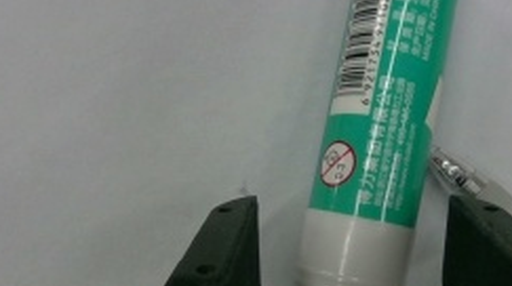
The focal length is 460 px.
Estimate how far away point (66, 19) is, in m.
0.123
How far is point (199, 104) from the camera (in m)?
0.121
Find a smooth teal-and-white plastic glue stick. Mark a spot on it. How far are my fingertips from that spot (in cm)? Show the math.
Where the fingertips would meet: pixel (357, 226), depth ≈ 11.2 cm
Smooth teal-and-white plastic glue stick: pixel (386, 137), depth ≈ 9.7 cm
Ahead = object depth − fingertip depth = 9.7 − 11.2 = -1.5 cm
Right of the fingertips ≈ 0.5 cm
Down from the fingertips ≈ -2.0 cm
Distance = √(ahead² + right² + down²) = √((-1.5)² + 0.5² + (-2.0)²) = 2.5 cm
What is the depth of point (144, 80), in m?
0.122
